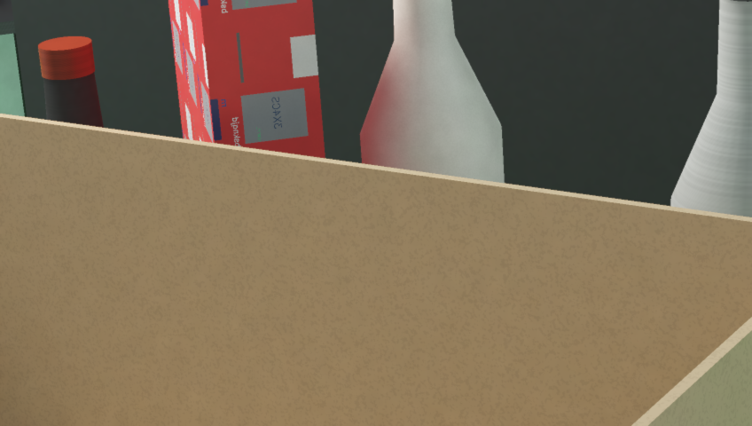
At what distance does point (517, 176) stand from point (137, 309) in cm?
46.6

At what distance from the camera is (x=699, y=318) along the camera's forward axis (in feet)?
2.72

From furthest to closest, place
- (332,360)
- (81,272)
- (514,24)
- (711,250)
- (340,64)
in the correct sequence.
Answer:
1. (340,64)
2. (514,24)
3. (81,272)
4. (332,360)
5. (711,250)

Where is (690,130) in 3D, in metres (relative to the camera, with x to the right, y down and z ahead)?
(0.209, -0.055, 1.319)

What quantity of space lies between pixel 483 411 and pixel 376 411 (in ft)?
0.20

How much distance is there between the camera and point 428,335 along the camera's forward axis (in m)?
0.91

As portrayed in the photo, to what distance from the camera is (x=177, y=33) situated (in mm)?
1103

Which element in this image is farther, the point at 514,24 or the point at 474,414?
the point at 514,24

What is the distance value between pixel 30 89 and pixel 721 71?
0.90m

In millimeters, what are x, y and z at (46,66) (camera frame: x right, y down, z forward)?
(-184, -82, 1104)

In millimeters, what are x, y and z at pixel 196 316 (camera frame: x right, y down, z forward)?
(-90, 52, 989)

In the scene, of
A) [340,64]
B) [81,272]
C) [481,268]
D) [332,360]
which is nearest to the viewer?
[481,268]

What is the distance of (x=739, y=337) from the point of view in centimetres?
69.3

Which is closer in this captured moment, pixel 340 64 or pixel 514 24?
pixel 514 24

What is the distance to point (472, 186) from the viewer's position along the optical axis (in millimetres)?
871

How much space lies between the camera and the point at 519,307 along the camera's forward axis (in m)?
0.88

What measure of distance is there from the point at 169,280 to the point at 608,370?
0.24 metres

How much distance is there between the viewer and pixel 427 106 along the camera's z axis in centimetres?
102.6

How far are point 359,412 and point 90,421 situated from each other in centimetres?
18.0

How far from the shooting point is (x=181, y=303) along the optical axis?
99.2cm

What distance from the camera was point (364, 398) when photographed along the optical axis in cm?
94.5

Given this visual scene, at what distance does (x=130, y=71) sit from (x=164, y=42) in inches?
1.92
